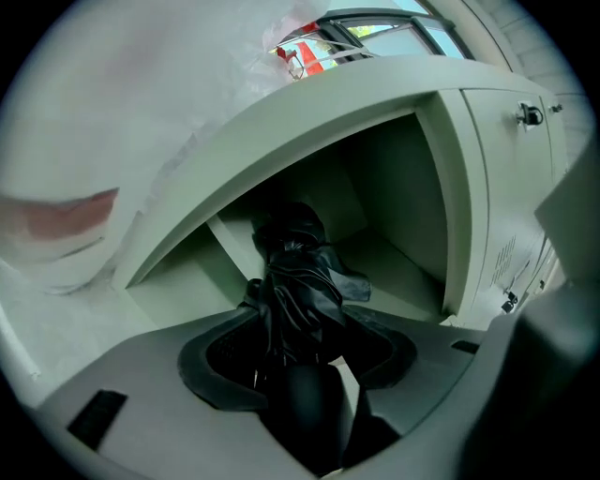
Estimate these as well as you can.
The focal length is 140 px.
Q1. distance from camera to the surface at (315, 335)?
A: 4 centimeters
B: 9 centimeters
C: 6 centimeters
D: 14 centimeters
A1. B

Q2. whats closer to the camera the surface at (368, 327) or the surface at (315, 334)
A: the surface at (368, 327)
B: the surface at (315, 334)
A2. A

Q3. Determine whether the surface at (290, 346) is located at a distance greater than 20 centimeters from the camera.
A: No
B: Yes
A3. A

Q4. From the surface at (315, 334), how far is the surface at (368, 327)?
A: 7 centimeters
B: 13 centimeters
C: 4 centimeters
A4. C

